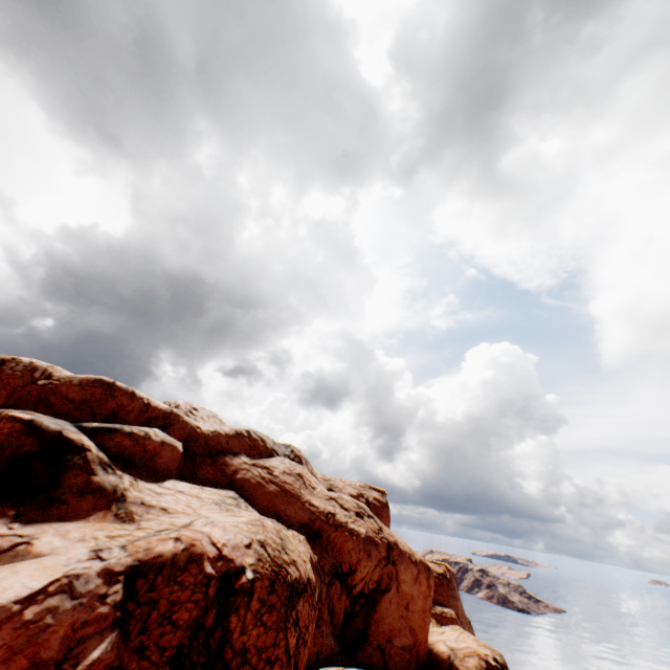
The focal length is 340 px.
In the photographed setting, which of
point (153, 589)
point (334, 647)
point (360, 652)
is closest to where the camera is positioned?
point (153, 589)

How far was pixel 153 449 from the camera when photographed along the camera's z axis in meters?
23.9

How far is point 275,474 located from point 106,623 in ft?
60.7

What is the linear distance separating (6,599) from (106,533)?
524 centimetres

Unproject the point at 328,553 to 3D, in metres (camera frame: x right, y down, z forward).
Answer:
(-0.53, 17.06, 26.19)

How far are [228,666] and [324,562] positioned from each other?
40.7 ft

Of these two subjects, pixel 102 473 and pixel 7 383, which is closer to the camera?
pixel 102 473

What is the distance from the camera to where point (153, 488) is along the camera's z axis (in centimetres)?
2105

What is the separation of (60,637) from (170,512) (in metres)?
8.16

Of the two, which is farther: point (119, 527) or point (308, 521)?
point (308, 521)

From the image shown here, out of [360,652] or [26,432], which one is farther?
[360,652]

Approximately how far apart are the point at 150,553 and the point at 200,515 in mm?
4651

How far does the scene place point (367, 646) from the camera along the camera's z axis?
1050 inches

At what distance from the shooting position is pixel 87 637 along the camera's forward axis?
11406mm

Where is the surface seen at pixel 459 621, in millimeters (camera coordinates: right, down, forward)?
(16583, 38274, 44781)

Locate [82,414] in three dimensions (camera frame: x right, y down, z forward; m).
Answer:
(-18.70, 5.85, 24.78)

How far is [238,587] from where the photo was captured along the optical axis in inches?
578

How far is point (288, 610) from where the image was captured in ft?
52.2

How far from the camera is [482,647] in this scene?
31.7 m

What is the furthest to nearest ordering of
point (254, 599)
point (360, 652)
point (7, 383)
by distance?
point (360, 652)
point (7, 383)
point (254, 599)

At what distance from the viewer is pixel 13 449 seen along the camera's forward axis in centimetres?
1823

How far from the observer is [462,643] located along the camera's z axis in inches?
1232

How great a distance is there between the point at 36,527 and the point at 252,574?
1003 cm
